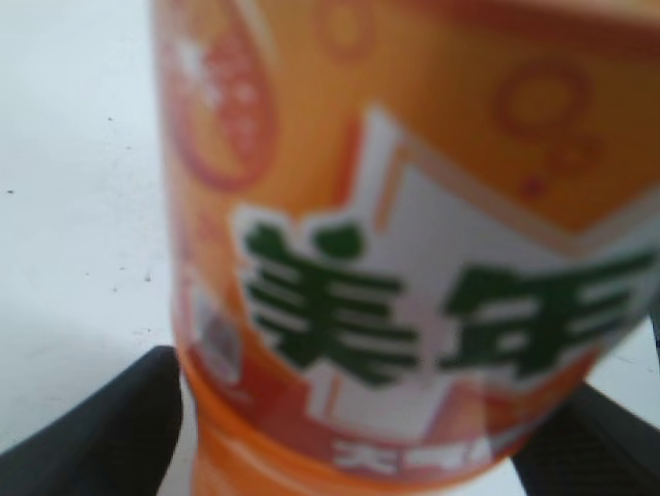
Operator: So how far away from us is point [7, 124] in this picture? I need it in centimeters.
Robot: 25.9 cm
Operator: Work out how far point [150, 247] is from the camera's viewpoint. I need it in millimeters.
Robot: 220 mm
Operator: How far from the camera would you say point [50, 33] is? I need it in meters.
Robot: 0.318 m
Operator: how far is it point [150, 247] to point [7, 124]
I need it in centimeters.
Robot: 11.3 cm
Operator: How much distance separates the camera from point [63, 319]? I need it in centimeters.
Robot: 19.2 cm
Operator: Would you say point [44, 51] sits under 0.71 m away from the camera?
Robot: yes
